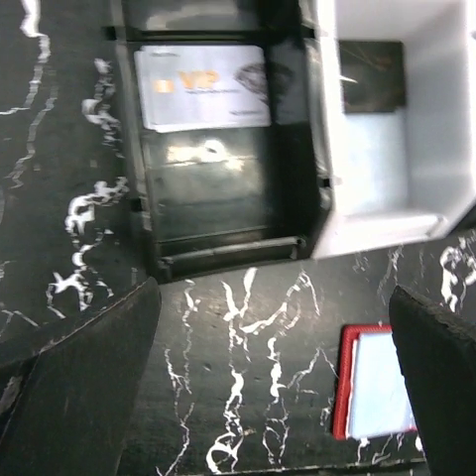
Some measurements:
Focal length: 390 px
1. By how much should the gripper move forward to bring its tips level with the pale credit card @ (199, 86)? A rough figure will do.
7 in
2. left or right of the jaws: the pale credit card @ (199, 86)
left
